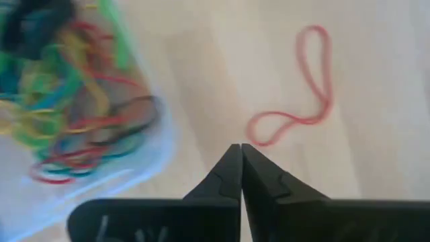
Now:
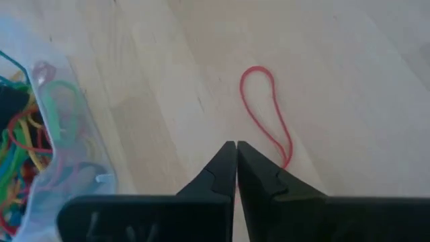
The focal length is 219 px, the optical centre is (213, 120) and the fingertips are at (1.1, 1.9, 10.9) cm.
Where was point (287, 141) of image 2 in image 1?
[326, 95]
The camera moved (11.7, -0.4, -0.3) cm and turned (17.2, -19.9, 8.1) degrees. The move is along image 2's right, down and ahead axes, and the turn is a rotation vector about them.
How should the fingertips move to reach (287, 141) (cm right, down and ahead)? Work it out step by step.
Same point in image 1: (326, 95)
Lens distortion: small
With the camera's turn undone = (326, 95) rotated by (-17.2, 19.9, -8.1) degrees = (448, 137)
Shift in x = 448 - 287 = 161 px
Pixels from centre = 448 - 213 = 235 px
Depth = (focal length × move right - pixels from centre × move ahead) / shift = (219 × 11.7 - 235 × (-0.3)) / 161 = (2562.3 - (-70.5)) / 161 = 2632.8 / 161 = 16.4 cm
Right of the camera = (x - centre x) × depth / focal length = (287 - 213) × 16.4 / 219 = 5.5 cm
Down from the camera = (y - centre y) × depth / focal length = (141 - 120) × 16.4 / 219 = 1.6 cm
Offset = (right, down, depth) - fingertips = (5.5, 1.6, 16.4) - (1.1, 1.9, 10.9) = (4.4, -0.3, 5.5) cm
If I closed now, would that point be between the fingertips? no
